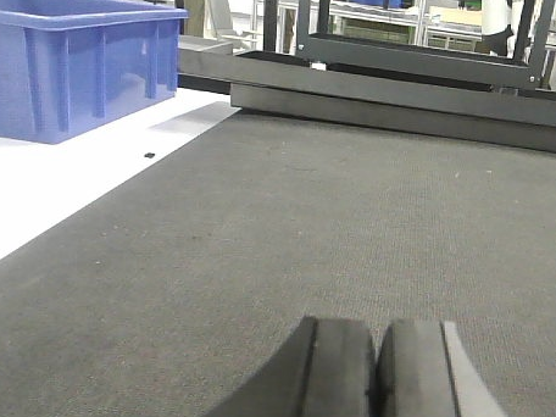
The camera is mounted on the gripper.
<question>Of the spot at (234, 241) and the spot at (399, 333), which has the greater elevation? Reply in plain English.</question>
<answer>The one that's higher is the spot at (399, 333).</answer>
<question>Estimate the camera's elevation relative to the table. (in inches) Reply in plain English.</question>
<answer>The camera is 8.3 inches above the table.</answer>
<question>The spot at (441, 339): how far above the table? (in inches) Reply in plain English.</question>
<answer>The spot at (441, 339) is 6.1 inches above the table.</answer>
